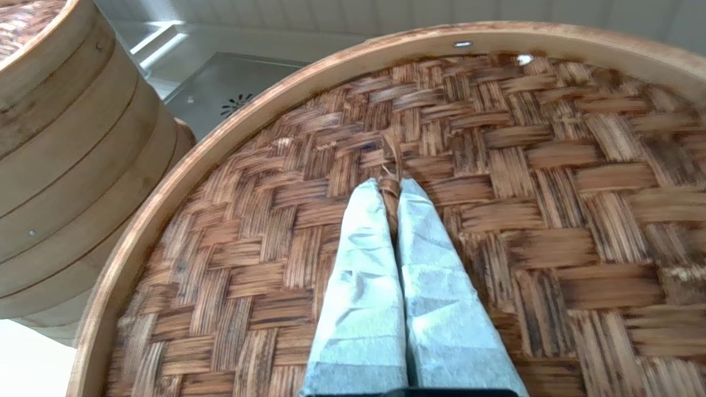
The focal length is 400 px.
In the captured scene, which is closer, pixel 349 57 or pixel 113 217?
pixel 349 57

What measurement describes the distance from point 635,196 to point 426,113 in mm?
94

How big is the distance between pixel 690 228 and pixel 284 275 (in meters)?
0.143

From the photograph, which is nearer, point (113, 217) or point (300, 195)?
point (300, 195)

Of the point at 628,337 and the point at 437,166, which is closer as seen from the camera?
the point at 628,337

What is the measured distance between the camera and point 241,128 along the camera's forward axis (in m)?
0.227

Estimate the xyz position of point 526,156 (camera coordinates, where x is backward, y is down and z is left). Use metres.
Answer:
(-0.163, -0.017, -0.071)

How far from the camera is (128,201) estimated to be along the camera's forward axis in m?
0.353

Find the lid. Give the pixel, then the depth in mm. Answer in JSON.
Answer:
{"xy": [512, 165], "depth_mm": 162}

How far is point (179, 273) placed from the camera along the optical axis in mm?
181

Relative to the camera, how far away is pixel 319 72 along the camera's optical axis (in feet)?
0.753

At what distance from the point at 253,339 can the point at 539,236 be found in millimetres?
110

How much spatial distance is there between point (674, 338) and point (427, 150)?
108mm

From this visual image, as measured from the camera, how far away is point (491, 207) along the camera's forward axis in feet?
0.500

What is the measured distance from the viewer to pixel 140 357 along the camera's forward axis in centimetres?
15.8

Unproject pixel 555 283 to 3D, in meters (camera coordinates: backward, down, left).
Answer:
(-0.127, 0.027, -0.065)

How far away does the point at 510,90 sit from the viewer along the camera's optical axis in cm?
19.0

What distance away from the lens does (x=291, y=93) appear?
231mm
